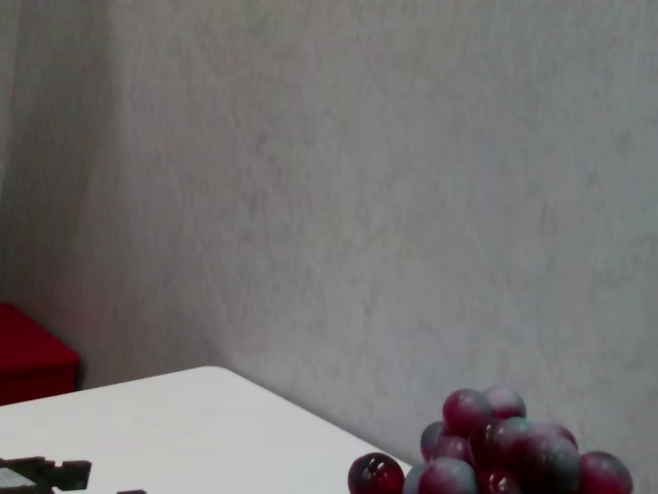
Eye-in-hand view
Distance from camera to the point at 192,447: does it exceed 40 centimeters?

Yes.

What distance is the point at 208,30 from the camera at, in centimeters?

91.9 centimeters.

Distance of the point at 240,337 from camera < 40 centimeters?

No.

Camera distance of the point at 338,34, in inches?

30.1 inches.

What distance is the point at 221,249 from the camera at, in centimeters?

91.7 centimeters.

